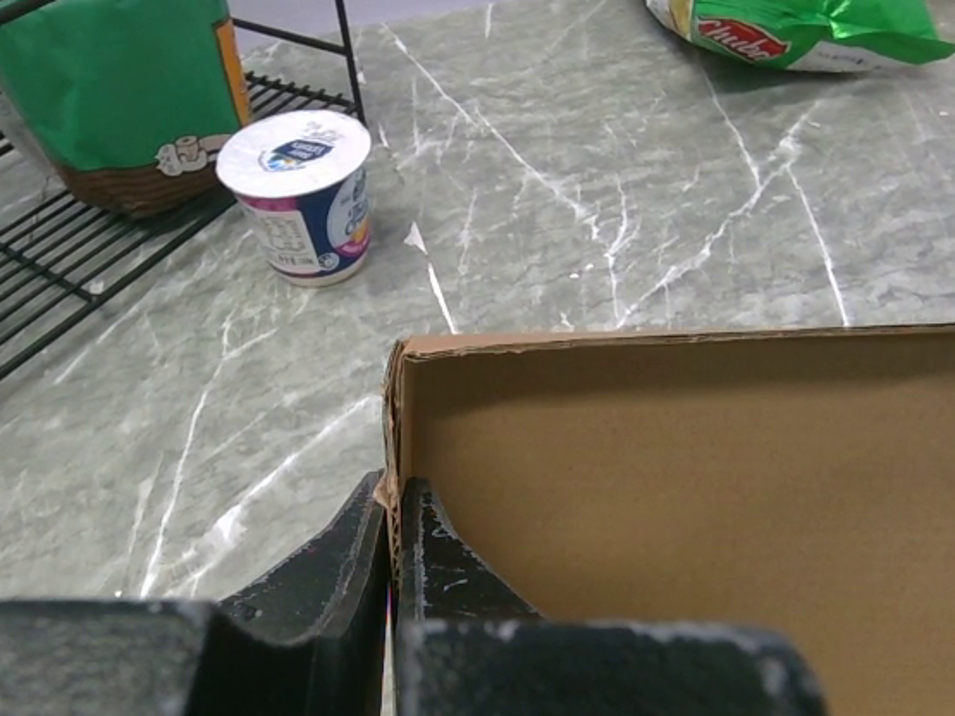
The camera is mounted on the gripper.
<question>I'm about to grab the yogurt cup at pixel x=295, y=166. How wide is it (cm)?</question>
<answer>6.1</answer>
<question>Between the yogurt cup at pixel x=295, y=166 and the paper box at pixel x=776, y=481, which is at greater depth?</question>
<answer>yogurt cup</answer>
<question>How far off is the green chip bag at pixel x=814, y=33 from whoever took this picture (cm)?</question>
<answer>39.8</answer>
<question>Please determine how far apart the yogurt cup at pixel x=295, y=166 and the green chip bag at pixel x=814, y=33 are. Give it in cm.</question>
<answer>32.6</answer>
